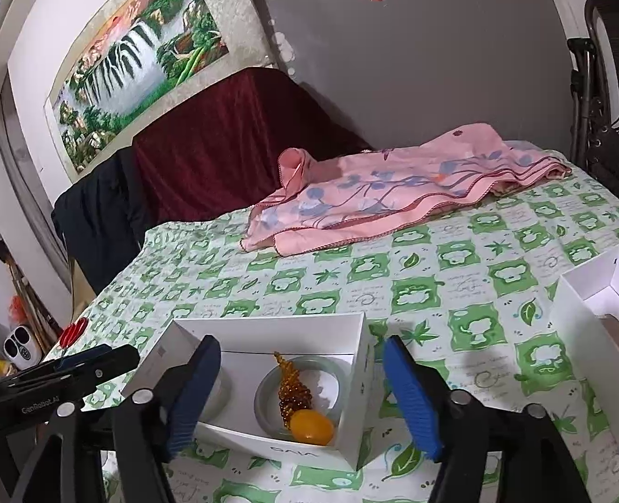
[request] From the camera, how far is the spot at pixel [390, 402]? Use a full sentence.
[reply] The spot at pixel [390, 402] sits 15.9 cm from the camera.
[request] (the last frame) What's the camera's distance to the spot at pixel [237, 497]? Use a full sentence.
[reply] By my estimate, the spot at pixel [237, 497] is 12.4 cm from the camera.
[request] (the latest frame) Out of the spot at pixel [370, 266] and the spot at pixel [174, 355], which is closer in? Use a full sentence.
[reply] Looking at the spot at pixel [370, 266] and the spot at pixel [174, 355], the camera sits closer to the spot at pixel [174, 355].
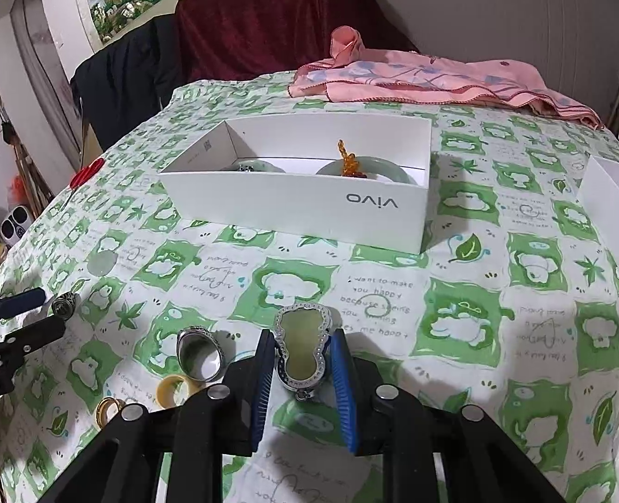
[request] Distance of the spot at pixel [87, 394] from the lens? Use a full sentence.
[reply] The camera sees the spot at pixel [87, 394] at a depth of 11.6 cm.
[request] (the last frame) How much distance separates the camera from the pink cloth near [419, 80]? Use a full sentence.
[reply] Looking through the camera, the pink cloth near [419, 80] is about 34.2 cm away.
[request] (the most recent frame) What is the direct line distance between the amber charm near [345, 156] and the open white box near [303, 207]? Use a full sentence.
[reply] A string stretched from the amber charm near [345, 156] to the open white box near [303, 207] would measure 6.6 cm.
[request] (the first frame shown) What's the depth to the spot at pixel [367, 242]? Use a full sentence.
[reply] Along the camera's viewing axis, the spot at pixel [367, 242] is 33.1 cm out.
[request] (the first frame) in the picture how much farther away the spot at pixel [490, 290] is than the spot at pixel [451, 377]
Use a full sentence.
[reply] The depth of the spot at pixel [490, 290] minus the depth of the spot at pixel [451, 377] comes out to 4.8 cm.
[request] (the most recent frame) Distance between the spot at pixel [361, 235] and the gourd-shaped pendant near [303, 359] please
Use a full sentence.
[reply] In the real scene, the spot at pixel [361, 235] and the gourd-shaped pendant near [303, 359] are separated by 7.8 cm, point to point.
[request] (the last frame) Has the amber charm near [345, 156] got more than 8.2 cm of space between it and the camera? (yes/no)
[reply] yes
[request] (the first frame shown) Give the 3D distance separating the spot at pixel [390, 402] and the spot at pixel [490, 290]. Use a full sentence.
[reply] The distance separating the spot at pixel [390, 402] and the spot at pixel [490, 290] is roughly 12.9 cm.
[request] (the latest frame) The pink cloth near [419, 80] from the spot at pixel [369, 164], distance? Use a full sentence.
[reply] Measured point to point, the pink cloth near [419, 80] and the spot at pixel [369, 164] are 26.2 cm apart.
